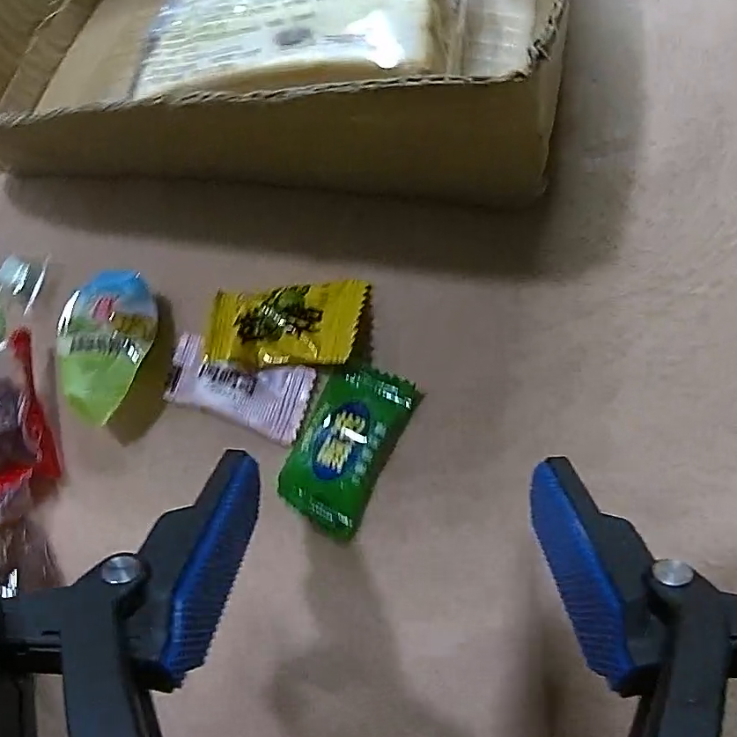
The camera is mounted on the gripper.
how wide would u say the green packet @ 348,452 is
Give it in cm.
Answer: 2.4 cm
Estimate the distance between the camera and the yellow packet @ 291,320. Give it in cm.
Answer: 14.8 cm
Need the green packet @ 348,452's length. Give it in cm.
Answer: 4.4 cm
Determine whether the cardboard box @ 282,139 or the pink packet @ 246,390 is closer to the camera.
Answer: the cardboard box
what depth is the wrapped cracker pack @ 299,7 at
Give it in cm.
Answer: 14.2 cm
